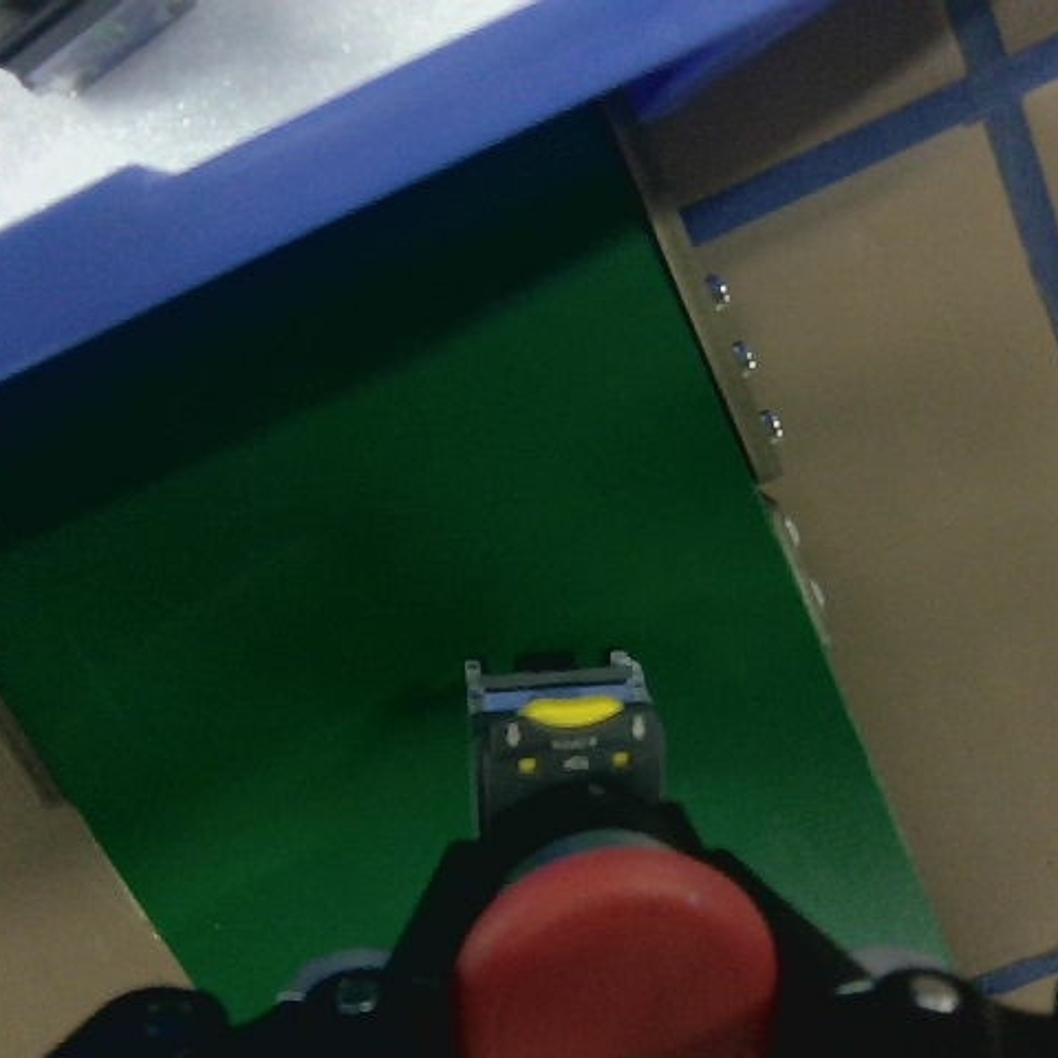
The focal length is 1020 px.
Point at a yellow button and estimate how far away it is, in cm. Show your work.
Position in the image: (567, 715)
Edge pixels: (523, 715), (620, 710)
Size in the image = √((620 - 523)² + (715 - 710)²) = 97 px
Real size ≈ 1.5 cm
Distance from the camera = focal length × real size / size in the image = 1020 × 1.5 / 97 = 15.8 cm
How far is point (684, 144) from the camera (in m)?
0.246
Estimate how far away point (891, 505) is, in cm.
27.1
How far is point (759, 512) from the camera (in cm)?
19.6
